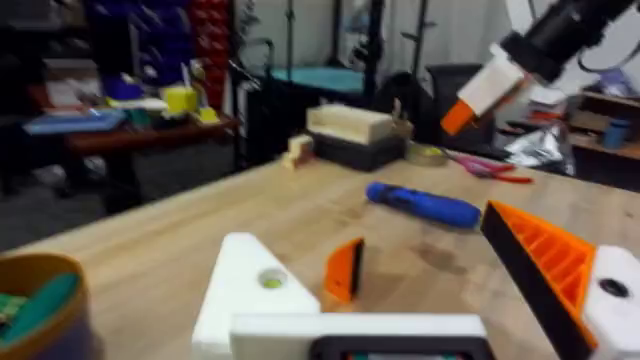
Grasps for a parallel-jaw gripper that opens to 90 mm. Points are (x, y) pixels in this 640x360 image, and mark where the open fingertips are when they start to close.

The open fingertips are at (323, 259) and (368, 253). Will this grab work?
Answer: Yes

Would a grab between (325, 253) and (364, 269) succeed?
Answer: Yes

